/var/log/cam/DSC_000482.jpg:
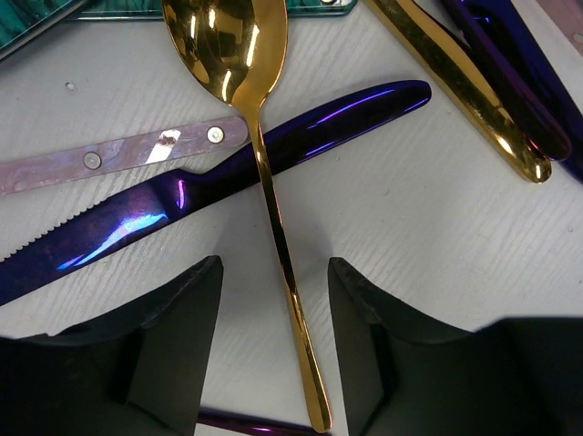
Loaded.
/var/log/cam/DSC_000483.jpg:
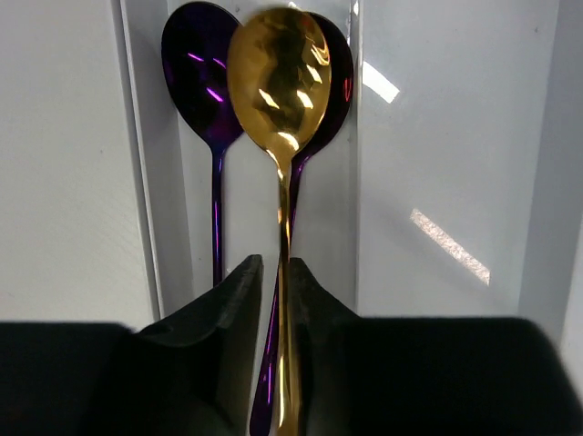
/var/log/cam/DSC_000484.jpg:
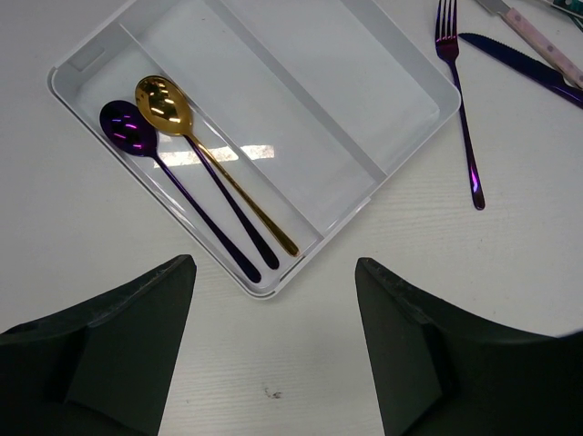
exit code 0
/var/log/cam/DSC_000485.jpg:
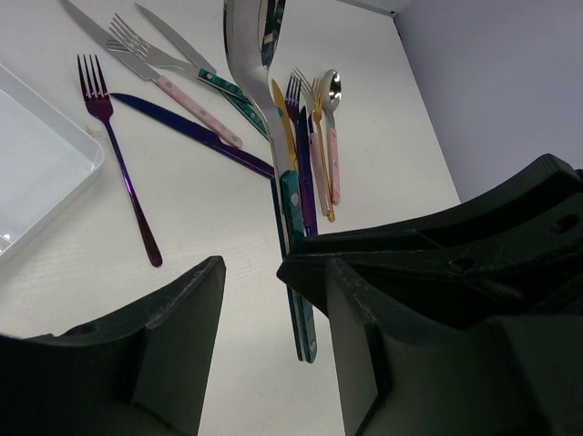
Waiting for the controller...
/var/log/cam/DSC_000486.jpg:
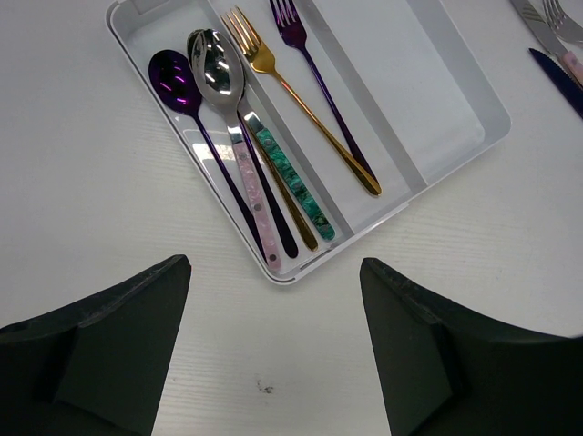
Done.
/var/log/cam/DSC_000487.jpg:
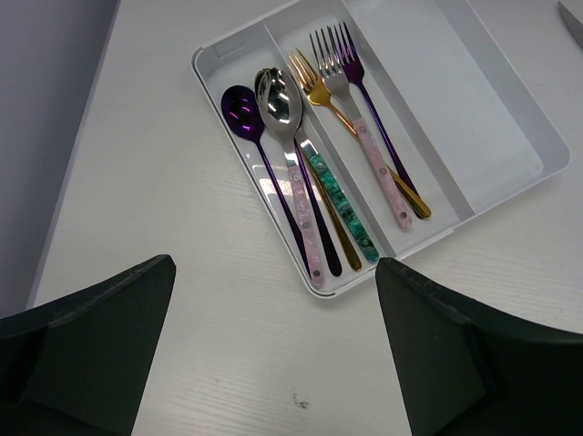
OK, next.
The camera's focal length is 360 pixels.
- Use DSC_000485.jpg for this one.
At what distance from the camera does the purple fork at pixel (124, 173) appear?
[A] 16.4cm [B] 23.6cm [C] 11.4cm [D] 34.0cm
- [D] 34.0cm
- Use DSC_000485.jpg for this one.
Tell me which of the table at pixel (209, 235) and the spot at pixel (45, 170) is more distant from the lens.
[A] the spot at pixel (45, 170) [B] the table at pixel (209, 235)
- [B] the table at pixel (209, 235)
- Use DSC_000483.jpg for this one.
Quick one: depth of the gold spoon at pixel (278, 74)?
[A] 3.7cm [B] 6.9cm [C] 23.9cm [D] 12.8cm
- [D] 12.8cm
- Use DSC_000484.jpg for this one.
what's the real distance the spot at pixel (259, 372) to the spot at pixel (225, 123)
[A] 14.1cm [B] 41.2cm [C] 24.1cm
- [C] 24.1cm
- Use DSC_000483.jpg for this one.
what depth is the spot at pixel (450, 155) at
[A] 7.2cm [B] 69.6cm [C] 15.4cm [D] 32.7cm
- [C] 15.4cm
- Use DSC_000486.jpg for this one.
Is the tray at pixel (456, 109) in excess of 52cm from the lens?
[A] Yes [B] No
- [B] No
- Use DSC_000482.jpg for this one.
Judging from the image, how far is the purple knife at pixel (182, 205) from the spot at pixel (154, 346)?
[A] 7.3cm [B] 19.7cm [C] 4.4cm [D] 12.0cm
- [A] 7.3cm
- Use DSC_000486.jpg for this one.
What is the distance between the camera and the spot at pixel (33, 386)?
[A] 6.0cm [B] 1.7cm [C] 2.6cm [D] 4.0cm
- [A] 6.0cm
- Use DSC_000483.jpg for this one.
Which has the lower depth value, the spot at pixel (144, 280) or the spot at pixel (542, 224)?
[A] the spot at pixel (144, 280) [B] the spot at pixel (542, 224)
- [B] the spot at pixel (542, 224)
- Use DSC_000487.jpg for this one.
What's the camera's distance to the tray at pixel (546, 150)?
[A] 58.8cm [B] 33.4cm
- [B] 33.4cm
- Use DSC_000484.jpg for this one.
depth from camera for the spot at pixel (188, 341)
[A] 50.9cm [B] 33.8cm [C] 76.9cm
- [B] 33.8cm
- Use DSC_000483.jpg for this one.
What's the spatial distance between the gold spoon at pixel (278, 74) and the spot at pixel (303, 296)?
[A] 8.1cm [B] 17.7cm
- [A] 8.1cm
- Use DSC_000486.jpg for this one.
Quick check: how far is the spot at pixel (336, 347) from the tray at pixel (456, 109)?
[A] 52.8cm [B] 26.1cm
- [B] 26.1cm
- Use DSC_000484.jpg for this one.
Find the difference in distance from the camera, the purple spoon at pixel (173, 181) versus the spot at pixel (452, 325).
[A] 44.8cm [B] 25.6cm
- [B] 25.6cm
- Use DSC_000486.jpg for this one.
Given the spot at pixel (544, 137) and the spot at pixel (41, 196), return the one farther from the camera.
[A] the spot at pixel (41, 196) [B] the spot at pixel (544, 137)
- [B] the spot at pixel (544, 137)
